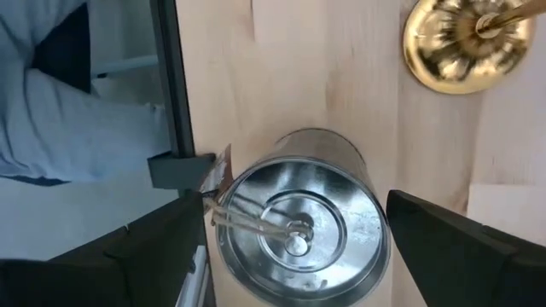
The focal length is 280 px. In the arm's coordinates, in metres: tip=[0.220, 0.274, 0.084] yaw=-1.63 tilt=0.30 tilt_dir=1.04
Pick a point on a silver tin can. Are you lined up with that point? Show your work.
Silver tin can: pixel (294, 226)
Spot straight below the gripper: (299, 200)
Gap right in the picture: about -0.001 m
Gap up in the picture: about -0.011 m
Picture right, in the arm's axes = (cos(yaw), sin(yaw)) = (cos(-1.63), sin(-1.63)) = (-0.059, -0.998)
Picture up, in the arm's axes = (-sin(yaw), cos(yaw)) = (0.998, -0.059)
Move = gap right * picture right + gap up * picture up = -0.001 * (-0.059, -0.998) + (-0.011) * (0.998, -0.059) = (-0.011, 0.002) m
Goal = tip + move = (0.220, 0.274) + (-0.011, 0.002) = (0.209, 0.276) m
Distance to move = sqrt((-0.011)^2 + 0.002^2) = 0.011 m
Lined up (within 0.02 m)? 0.011 < 0.02, so yes
